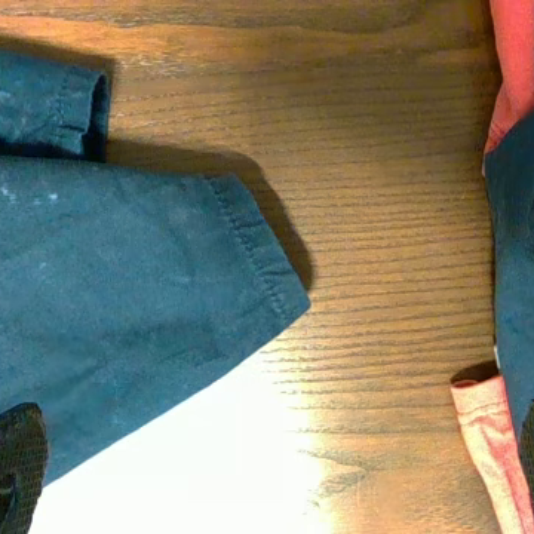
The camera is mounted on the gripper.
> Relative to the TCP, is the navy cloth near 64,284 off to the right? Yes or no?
no
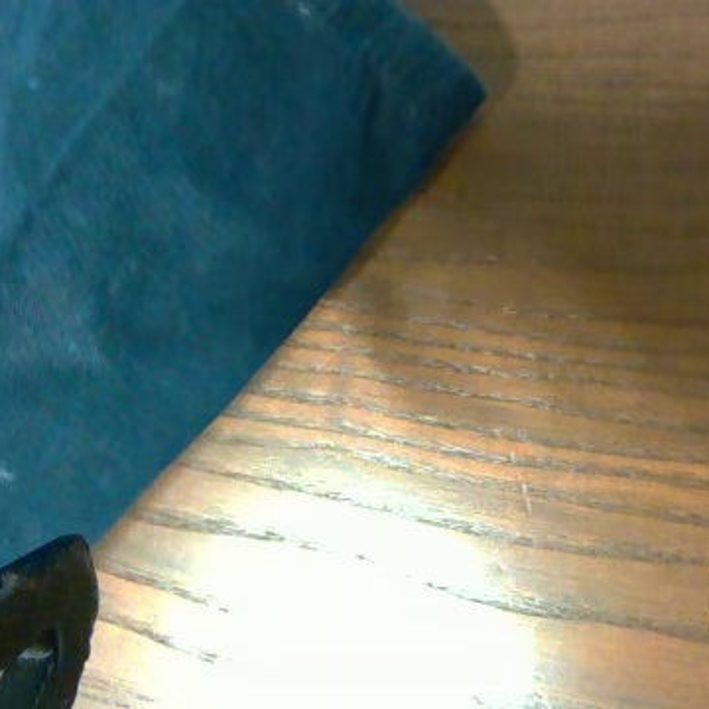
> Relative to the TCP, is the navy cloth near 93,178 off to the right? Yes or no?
no
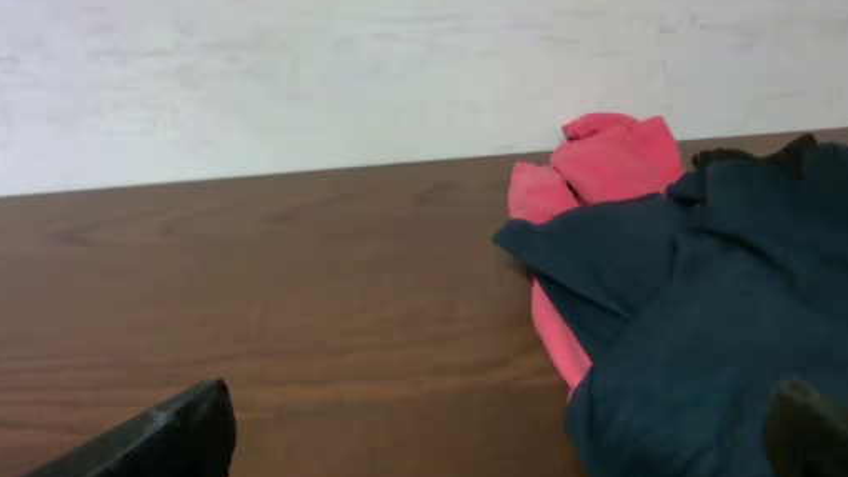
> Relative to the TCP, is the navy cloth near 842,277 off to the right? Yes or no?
yes
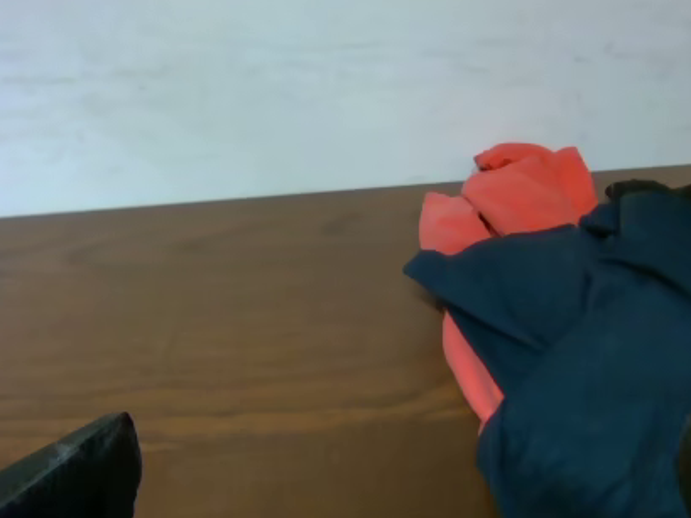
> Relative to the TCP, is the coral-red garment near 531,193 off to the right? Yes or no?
yes
